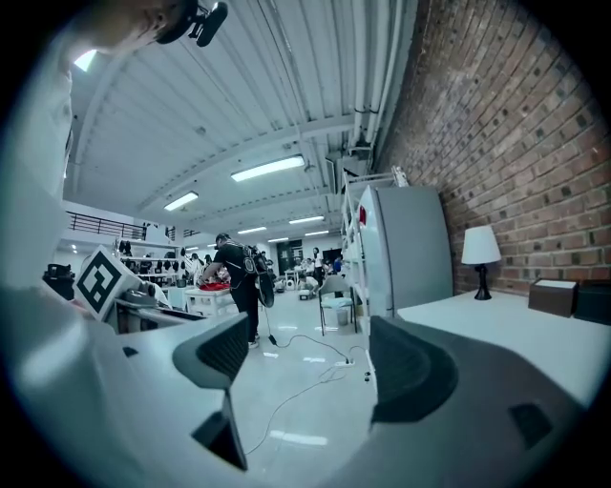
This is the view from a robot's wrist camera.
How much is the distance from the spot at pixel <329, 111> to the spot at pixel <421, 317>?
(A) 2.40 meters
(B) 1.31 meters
A

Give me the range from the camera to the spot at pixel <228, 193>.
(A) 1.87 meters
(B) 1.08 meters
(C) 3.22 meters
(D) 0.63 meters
C

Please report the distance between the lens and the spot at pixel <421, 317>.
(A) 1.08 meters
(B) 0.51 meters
B

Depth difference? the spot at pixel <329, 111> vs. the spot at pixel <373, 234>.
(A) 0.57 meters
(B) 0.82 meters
A

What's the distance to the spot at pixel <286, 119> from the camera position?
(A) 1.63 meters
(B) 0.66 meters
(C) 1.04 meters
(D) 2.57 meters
A

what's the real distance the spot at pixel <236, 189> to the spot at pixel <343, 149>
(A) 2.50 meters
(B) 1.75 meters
A

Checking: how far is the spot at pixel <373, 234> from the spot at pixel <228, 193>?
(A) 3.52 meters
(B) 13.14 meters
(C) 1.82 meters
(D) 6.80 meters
A

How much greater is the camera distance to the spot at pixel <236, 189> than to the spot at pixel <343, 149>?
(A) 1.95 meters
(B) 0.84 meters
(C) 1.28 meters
B

